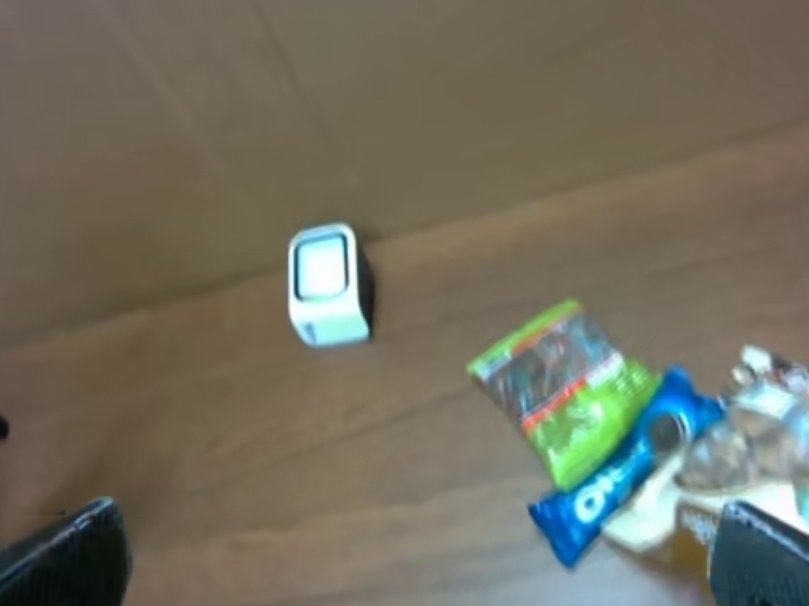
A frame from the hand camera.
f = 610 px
> If we want the packet near (557,376) and the boxy white plastic scanner less likely to touch, which way should the boxy white plastic scanner be nudged sideways in the picture, left or right?
a: left
b: right
a: left
> Turn this photo 90° to the right: does the packet near (557,376) end up above or below the boxy white plastic scanner?
a: below
b: above
a: below
